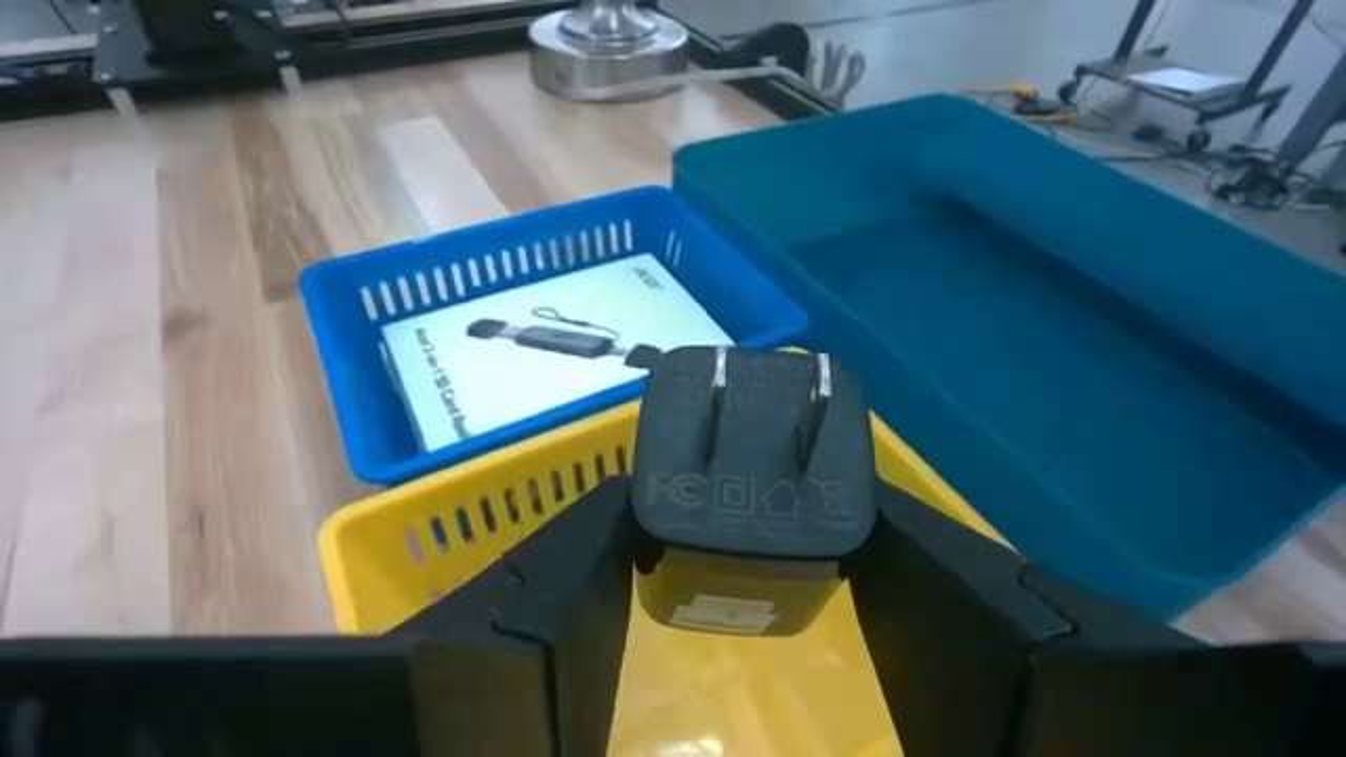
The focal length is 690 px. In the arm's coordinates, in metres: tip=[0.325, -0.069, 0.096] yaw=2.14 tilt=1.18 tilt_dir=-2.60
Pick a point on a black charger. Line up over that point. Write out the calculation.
Black charger: pixel (753, 442)
Going straight down, the gripper lands at: (741, 499)
Error right in the picture: about -0.001 m
Error up in the picture: about -0.005 m, ignoring height (the point only appears above the landing spot because of the viewpoint)
Picture right, in the arm's axes = (cos(yaw), sin(yaw)) = (cos(2.14), sin(2.14)) = (-0.539, 0.842)
Picture up, in the arm's axes = (-sin(yaw), cos(yaw)) = (-0.842, -0.539)
Move = error right * picture right + error up * picture up = -0.001 * (-0.539, 0.842) + (-0.005) * (-0.842, -0.539) = (0.005, 0.002) m
New position = tip + move = (0.325, -0.069) + (0.005, 0.002) = (0.330, -0.067) m
Length of the move = sqrt(0.005^2 + 0.002^2) = 0.005 m
Lined up before the move (within 0.02 m)? 0.005 < 0.02, so yes
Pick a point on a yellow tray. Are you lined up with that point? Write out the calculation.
Yellow tray: pixel (726, 694)
Going straight down, the gripper lands at: (741, 499)
Error right in the picture: about 0.011 m, ignoring height (the point only appears left of the landing spot because of the viewpoint)
Error up in the picture: about 0.017 m, ignoring height (the point only appears below the landing spot because of the viewpoint)
Picture right, in the arm's axes = (cos(yaw), sin(yaw)) = (cos(2.14), sin(2.14)) = (-0.539, 0.842)
Picture up, in the arm's axes = (-sin(yaw), cos(yaw)) = (-0.842, -0.539)
Move = error right * picture right + error up * picture up = 0.011 * (-0.539, 0.842) + 0.017 * (-0.842, -0.539) = (-0.020, 0.000) m
New position = tip + move = (0.325, -0.069) + (-0.020, 0.000) = (0.305, -0.069) m
Length of the move = sqrt((-0.020)^2 + 0.000^2) = 0.02000 m
Lined up (within 0.02 m)? 0.02000 >= 0.02, so no
